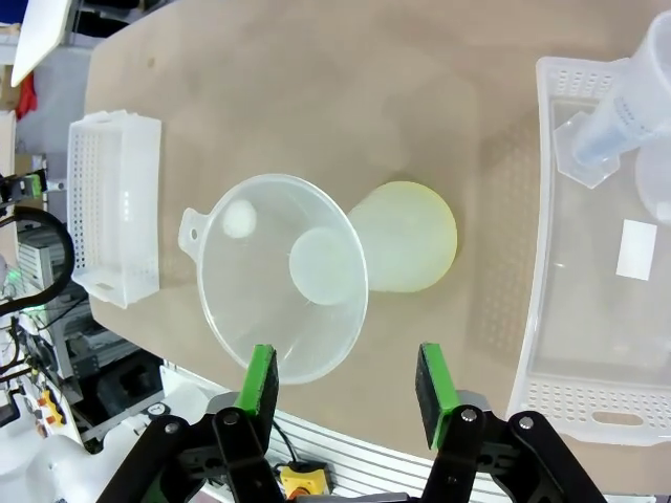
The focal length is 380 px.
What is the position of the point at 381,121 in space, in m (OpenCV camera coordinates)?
(0.043, -0.136, 0.357)

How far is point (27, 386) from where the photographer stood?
1646 millimetres

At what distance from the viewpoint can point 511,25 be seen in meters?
0.280

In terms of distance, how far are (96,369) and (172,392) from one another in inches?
43.49

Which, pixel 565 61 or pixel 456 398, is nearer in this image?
pixel 456 398

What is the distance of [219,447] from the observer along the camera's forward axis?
3.56 inches

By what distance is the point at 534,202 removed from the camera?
0.305 meters

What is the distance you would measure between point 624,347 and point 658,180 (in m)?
0.157

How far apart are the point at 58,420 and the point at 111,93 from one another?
60.58 inches

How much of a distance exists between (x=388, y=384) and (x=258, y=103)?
1.170 ft

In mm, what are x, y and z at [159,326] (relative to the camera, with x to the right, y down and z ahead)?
(-298, 113, 586)

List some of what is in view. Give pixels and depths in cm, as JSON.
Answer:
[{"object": "funnel", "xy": [284, 277], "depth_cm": 22.4}]

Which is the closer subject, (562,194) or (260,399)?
(260,399)

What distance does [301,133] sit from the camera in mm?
400

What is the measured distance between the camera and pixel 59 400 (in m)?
1.319

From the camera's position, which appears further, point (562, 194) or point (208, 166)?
point (208, 166)

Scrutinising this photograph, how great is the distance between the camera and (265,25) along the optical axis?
0.396 m

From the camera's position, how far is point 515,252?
32.0 centimetres
